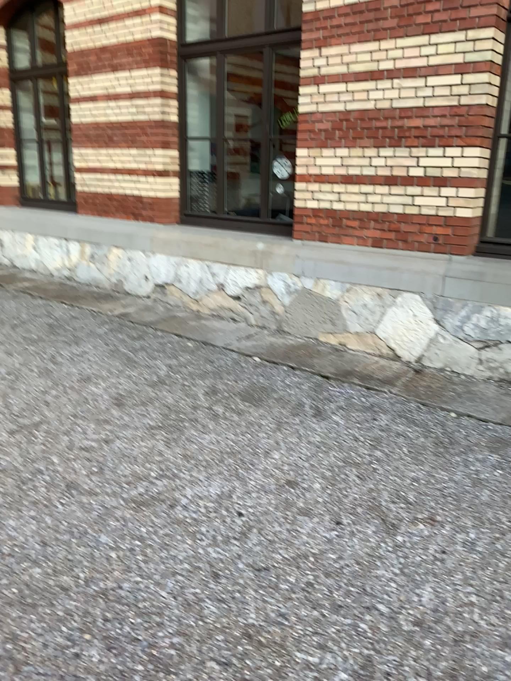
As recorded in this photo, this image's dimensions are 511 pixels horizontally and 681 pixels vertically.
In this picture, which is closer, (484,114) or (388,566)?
(388,566)

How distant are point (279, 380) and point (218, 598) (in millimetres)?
2165

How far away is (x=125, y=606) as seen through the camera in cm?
204

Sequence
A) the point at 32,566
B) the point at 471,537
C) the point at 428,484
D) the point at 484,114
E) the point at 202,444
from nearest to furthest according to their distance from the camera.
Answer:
the point at 32,566 → the point at 471,537 → the point at 428,484 → the point at 202,444 → the point at 484,114

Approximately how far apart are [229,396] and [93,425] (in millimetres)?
931

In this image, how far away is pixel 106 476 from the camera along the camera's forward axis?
2.85 metres

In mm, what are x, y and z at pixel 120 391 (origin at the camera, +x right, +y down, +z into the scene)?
(-922, 397, 3861)

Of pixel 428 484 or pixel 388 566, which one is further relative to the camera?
pixel 428 484

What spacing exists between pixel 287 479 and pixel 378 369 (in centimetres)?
169

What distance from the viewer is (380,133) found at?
4.40m

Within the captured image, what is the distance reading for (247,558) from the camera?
2295 mm

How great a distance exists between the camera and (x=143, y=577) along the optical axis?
7.14 ft

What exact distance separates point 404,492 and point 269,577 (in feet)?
3.00

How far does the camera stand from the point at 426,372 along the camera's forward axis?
4.24 meters

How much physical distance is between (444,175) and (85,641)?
147 inches

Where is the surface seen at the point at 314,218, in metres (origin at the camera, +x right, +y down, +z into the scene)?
(0.52, -1.00, 4.93)

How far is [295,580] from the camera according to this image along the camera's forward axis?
2.19 meters

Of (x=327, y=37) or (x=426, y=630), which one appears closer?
(x=426, y=630)

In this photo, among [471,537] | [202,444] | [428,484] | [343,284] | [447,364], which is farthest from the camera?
[343,284]

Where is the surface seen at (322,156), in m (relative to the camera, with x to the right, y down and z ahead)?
(0.57, -1.49, 4.78)

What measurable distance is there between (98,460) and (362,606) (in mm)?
1565

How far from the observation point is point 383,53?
168 inches

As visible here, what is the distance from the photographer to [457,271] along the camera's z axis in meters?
4.16
